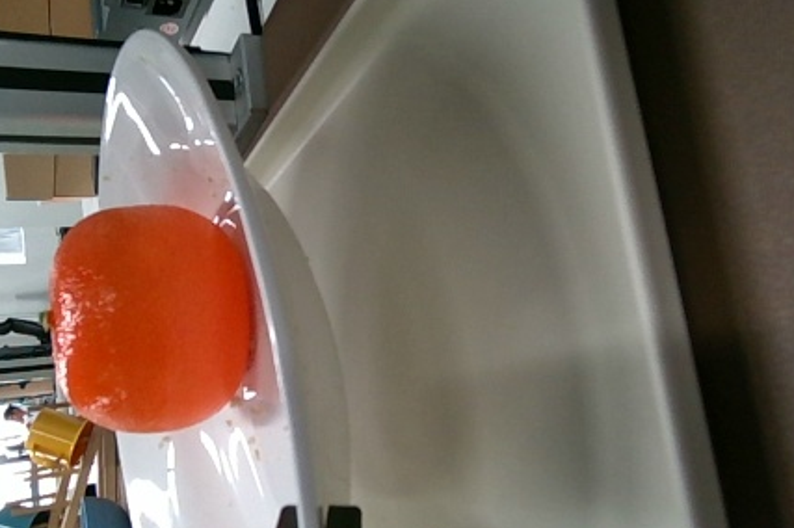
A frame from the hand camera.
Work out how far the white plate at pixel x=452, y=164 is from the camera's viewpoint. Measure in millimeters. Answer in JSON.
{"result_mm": 184}
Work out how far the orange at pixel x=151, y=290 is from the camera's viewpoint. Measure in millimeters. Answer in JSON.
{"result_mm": 190}
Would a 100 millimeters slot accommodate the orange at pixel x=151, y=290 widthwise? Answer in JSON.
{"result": true}
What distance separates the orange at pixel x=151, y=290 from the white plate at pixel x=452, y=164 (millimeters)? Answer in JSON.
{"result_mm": 85}
